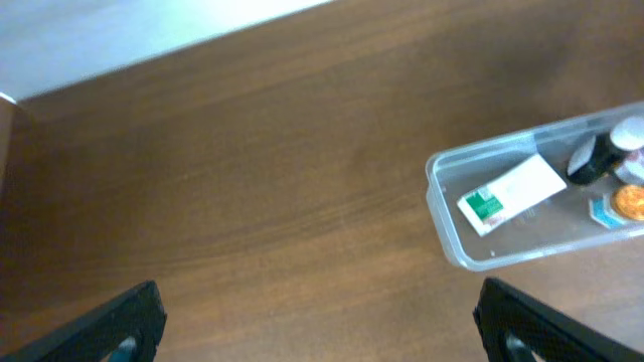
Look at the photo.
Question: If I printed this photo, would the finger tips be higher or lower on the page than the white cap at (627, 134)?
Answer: lower

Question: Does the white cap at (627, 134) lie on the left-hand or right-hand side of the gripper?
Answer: right

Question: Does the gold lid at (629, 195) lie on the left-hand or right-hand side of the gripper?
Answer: right

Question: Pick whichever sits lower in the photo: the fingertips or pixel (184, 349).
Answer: pixel (184, 349)

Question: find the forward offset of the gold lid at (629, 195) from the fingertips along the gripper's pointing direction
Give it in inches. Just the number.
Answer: 10.0

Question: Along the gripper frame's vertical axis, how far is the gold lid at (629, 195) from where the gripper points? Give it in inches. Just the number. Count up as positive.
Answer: -4.1

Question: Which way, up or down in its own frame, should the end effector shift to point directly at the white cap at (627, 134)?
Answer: down

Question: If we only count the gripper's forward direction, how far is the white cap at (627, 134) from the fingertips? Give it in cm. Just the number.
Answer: 25.6

